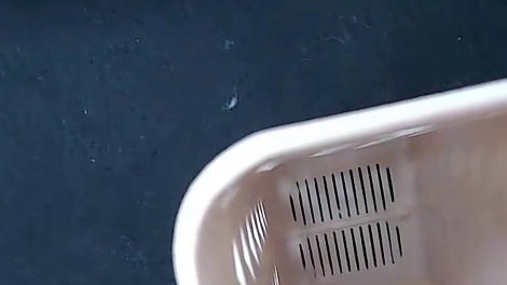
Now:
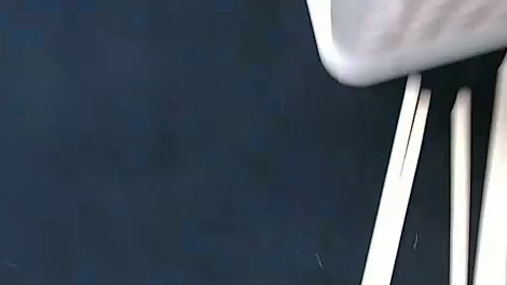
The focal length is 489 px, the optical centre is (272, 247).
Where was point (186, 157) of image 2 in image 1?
out of view
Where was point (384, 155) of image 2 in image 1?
out of view
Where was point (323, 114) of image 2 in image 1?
out of view
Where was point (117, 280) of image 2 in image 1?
out of view
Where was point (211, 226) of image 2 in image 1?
out of view
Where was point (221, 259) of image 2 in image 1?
out of view
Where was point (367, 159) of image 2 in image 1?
out of view
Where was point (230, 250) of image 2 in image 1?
out of view
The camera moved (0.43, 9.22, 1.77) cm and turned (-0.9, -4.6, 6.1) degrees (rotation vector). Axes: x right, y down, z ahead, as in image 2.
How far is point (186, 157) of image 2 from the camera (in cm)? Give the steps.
Same point in image 1: out of view, so can't triangulate
Depth by eye ≈ 20.6 cm
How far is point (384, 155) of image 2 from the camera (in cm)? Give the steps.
Same point in image 1: out of view, so can't triangulate
Depth by eye ≈ 20.1 cm
